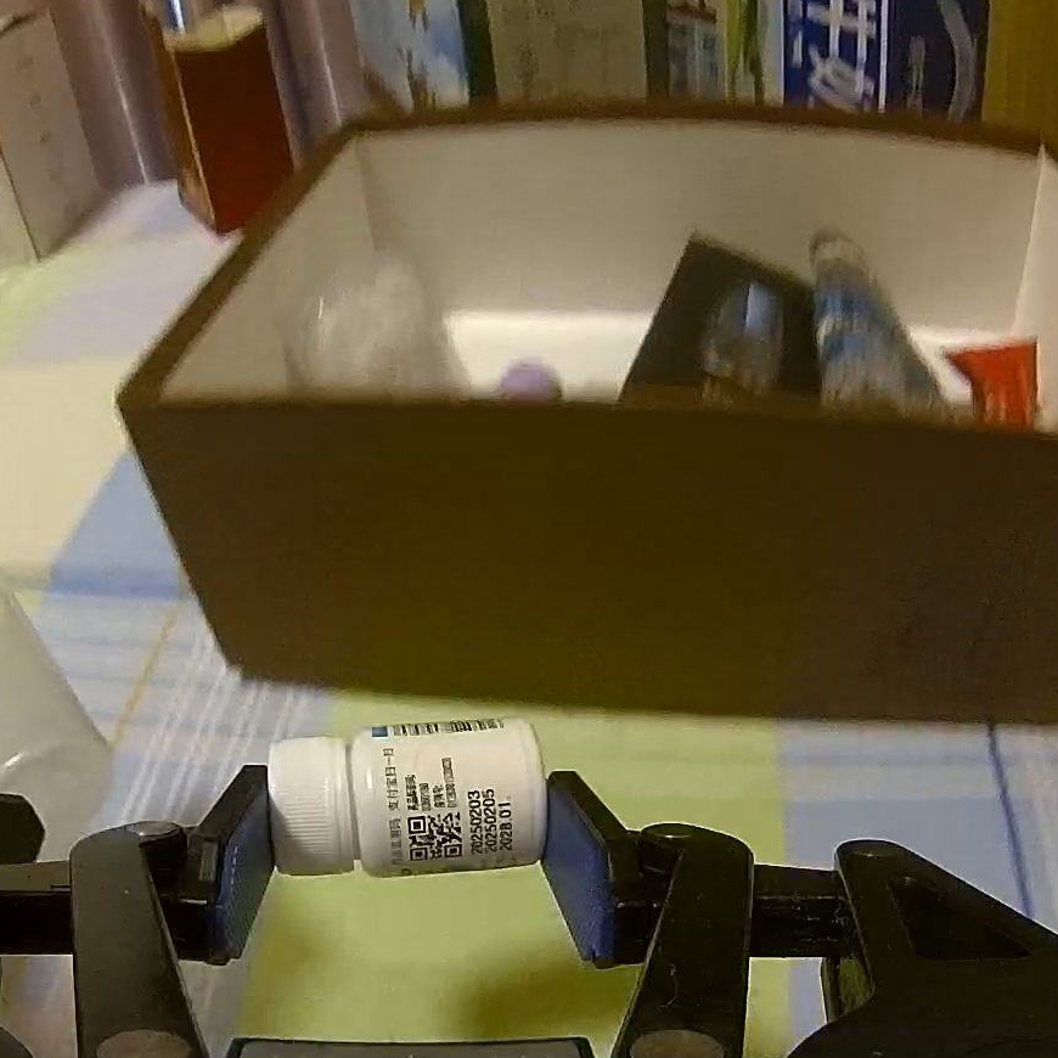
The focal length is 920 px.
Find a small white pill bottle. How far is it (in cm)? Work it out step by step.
Location: (455, 793)
Opposite edges: (402, 725), (413, 873)
Apparent span = √((413 − 402)² + (873 − 725)²) = 148 px
Physical span ≈ 2.3 cm
Depth = focal length × physical span ÷ apparent span = 920 × 2.3 ÷ 148 = 14.3 cm
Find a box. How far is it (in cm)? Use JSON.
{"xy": [657, 551], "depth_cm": 23.1}
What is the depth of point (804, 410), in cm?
19.1
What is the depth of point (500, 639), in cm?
27.0
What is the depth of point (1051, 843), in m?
0.219
